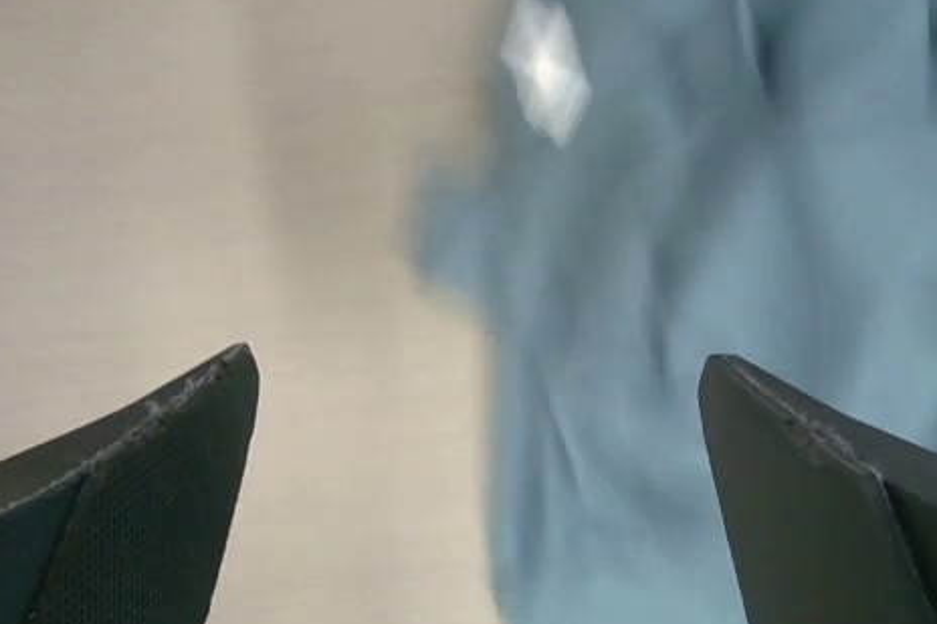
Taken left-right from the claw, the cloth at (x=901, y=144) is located fourteen centimetres to the right.
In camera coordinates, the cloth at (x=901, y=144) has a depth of twenty-six centimetres.
